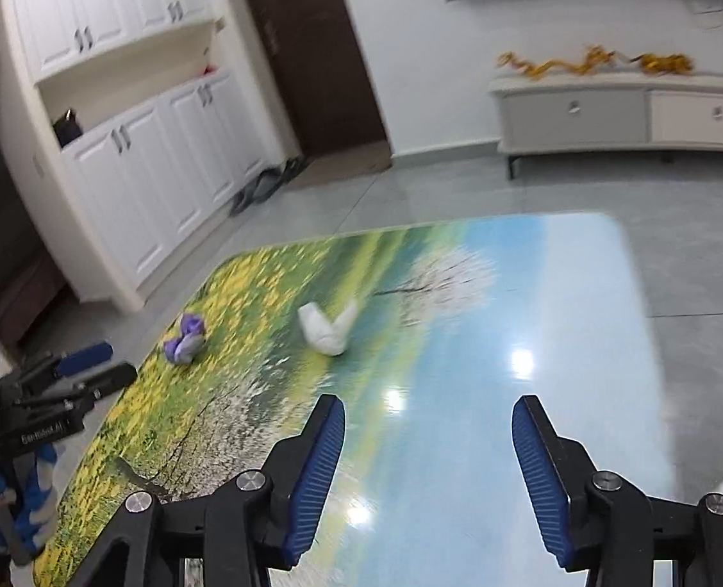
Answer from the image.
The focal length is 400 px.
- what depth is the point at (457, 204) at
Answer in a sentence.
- The z-distance from the camera to the point at (457, 204) is 153 centimeters.
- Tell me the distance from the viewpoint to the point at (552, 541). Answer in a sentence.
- By my estimate, the point at (552, 541) is 6 centimeters from the camera.
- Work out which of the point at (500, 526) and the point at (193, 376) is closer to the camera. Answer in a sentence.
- The point at (500, 526) and the point at (193, 376) differ in depth, and the closer of them is the point at (500, 526).
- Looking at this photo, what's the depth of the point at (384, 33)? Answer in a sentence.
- Looking through the camera, the point at (384, 33) is about 160 centimeters away.
